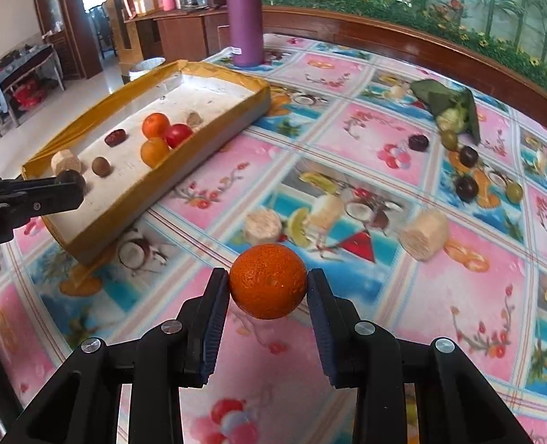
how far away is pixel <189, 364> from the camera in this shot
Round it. 7 cm from the camera.
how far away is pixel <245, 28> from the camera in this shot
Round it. 39 cm from the camera.
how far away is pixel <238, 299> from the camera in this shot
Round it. 12 cm from the camera.
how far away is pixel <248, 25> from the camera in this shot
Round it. 39 cm from the camera.
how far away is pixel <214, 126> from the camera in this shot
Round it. 26 cm from the camera.
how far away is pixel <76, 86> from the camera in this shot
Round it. 252 cm from the camera.
